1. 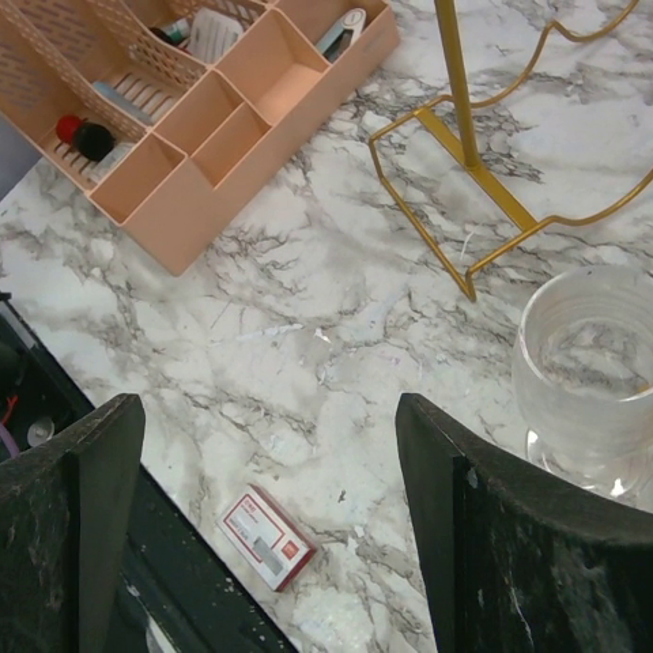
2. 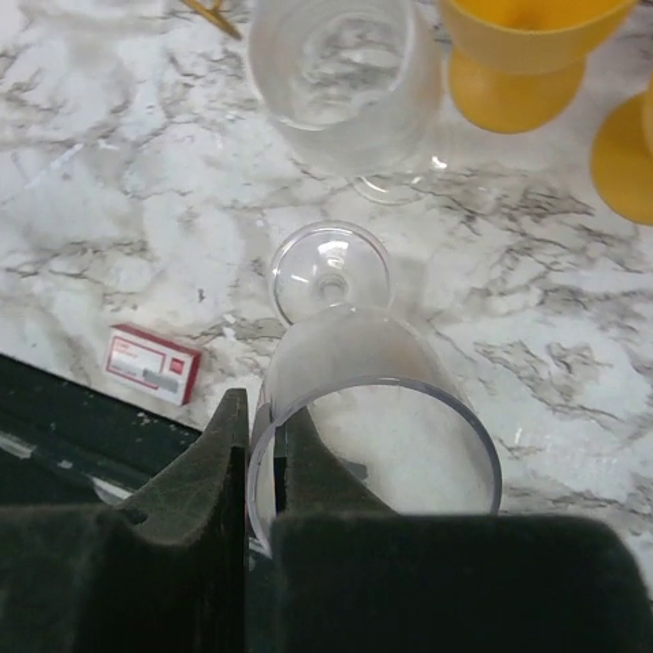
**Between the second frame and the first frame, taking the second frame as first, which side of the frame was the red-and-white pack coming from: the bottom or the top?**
the top

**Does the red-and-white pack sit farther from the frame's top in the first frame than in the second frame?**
yes

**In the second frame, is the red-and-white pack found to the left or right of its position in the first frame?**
left

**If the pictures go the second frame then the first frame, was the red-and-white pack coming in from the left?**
yes

